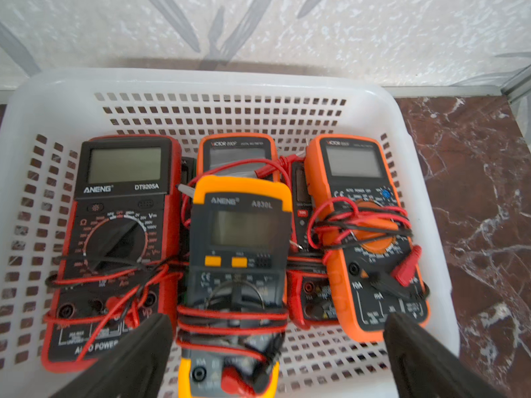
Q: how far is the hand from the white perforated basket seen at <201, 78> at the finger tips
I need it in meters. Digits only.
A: 0.204
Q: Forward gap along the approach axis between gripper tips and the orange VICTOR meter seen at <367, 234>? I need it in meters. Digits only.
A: 0.092
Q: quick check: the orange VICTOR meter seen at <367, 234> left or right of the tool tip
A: right
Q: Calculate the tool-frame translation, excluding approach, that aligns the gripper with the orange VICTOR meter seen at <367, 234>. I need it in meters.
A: right: 0.076 and down: 0.022
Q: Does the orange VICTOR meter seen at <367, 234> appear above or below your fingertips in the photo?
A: above
